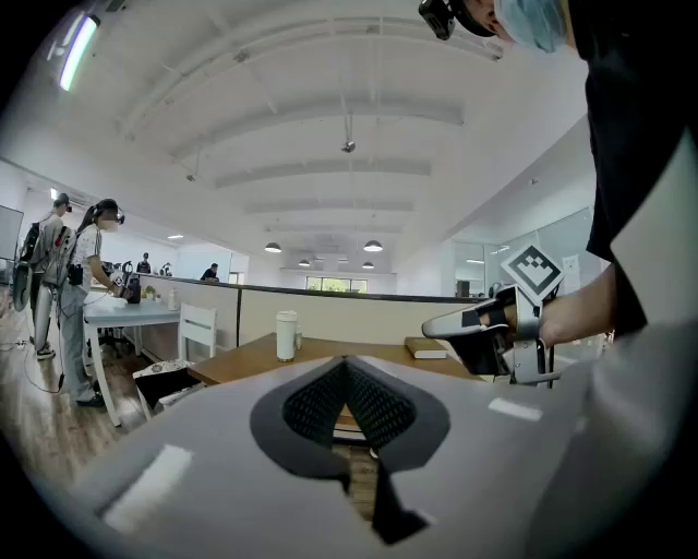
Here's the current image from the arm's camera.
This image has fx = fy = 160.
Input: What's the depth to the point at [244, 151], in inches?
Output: 100.8 inches
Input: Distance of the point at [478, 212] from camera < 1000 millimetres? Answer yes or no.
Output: no
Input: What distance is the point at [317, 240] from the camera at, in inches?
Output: 246.3 inches
